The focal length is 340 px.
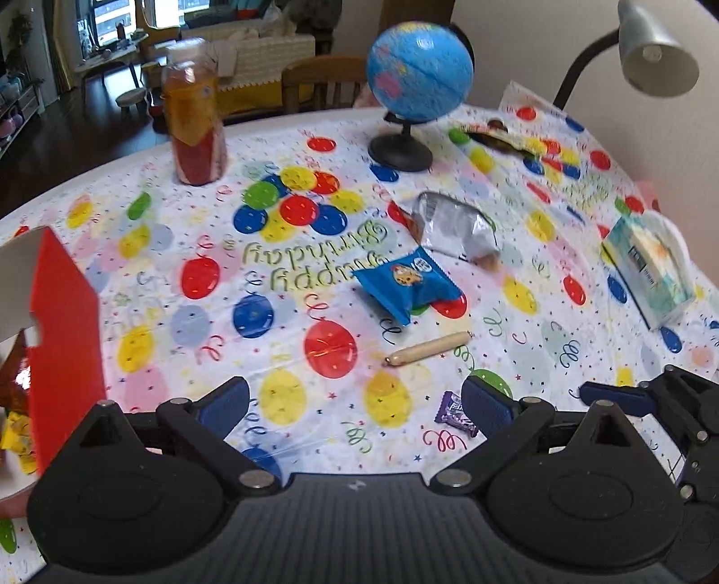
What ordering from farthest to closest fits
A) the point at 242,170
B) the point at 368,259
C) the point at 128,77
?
the point at 128,77 → the point at 242,170 → the point at 368,259

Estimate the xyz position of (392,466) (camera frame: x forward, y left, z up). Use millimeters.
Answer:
(232, -28, -127)

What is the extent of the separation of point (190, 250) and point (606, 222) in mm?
632

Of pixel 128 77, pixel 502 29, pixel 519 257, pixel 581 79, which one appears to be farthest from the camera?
pixel 128 77

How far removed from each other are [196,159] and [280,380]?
0.938ft

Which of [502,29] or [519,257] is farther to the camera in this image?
[502,29]

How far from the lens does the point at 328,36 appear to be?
1.506m

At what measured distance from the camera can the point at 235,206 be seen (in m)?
0.367

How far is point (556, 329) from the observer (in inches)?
12.70

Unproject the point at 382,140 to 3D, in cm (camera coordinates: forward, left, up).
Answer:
(46.3, -4.0, 23.7)

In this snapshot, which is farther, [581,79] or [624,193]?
[581,79]

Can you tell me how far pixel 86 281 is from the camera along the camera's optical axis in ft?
0.824

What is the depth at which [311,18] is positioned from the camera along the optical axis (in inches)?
54.52

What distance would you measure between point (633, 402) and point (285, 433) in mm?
247

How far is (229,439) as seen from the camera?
22.8cm

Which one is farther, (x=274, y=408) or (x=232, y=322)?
(x=232, y=322)

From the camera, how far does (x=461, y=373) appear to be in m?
0.283

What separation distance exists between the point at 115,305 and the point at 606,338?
1.794 ft

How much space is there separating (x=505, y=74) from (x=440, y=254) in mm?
836

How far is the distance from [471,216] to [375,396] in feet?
0.718

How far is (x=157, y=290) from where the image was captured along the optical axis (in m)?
0.291

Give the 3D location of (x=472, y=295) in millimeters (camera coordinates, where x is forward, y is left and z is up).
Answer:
(331, -119, 4)

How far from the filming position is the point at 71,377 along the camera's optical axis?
0.176 meters
